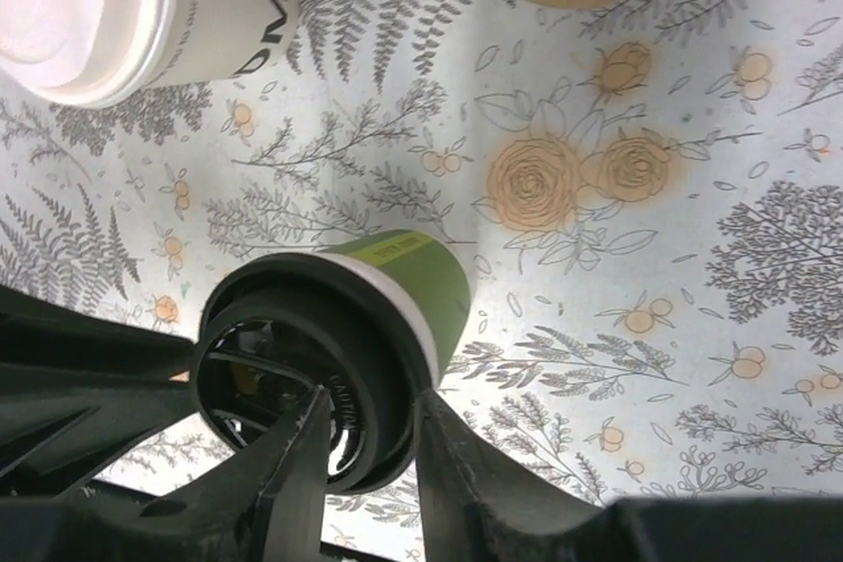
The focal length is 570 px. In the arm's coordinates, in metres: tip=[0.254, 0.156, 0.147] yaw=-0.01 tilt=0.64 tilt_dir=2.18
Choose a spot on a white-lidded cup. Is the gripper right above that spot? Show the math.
White-lidded cup: at (85, 50)
Going straight down, the gripper lands at: (410, 349)
Error right in the image ≈ -0.108 m
Error up in the image ≈ 0.087 m
Image right, in the arm's axes = (cos(yaw), sin(yaw)) = (cos(-0.01), sin(-0.01)) = (1.000, -0.010)
Image up, in the arm's axes = (-sin(yaw), cos(yaw)) = (0.010, 1.000)
Move = error right * image right + error up * image up = -0.108 * (1.000, -0.010) + 0.087 * (0.010, 1.000) = (-0.107, 0.088) m
Target = tip + move = (0.254, 0.156) + (-0.107, 0.088) = (0.147, 0.244) m
Distance to move = sqrt((-0.107)^2 + 0.088^2) = 0.139 m
Lined up (within 0.02 m)? 0.139 >= 0.02, so no
